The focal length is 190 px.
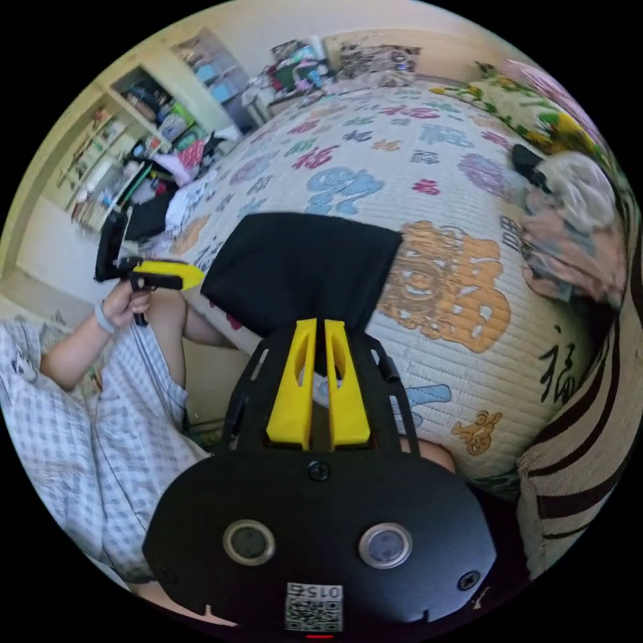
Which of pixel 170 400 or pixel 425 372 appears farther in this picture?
pixel 170 400

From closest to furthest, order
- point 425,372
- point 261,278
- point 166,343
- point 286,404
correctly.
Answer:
point 286,404
point 425,372
point 261,278
point 166,343

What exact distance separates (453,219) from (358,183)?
0.176m

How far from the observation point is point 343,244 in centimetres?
21.2

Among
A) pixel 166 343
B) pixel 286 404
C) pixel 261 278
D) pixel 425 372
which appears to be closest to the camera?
pixel 286 404

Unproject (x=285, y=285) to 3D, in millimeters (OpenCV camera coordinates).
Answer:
(-46, -51, 227)

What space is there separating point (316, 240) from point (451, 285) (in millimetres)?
175

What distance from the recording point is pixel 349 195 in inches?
10.73

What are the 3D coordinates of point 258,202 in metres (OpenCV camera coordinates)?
(-0.146, -0.282, 0.359)

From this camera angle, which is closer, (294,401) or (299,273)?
(294,401)

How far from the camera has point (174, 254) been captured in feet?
1.454

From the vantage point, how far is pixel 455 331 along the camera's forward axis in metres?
0.176

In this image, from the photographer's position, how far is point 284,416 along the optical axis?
0.064 metres

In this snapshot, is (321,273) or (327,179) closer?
(321,273)

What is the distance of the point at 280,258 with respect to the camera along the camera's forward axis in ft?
0.781

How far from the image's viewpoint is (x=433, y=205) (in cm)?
21.9

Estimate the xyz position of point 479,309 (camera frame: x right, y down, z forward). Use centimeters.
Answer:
(17.7, -2.0, 17.0)

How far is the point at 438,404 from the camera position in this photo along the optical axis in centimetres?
16.4

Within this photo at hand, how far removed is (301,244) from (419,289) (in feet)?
0.520

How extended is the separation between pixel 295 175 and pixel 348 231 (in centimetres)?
27.6

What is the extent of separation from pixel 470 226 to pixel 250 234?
335 mm

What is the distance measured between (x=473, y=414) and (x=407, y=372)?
0.089 m

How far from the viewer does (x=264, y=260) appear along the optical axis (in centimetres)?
24.8
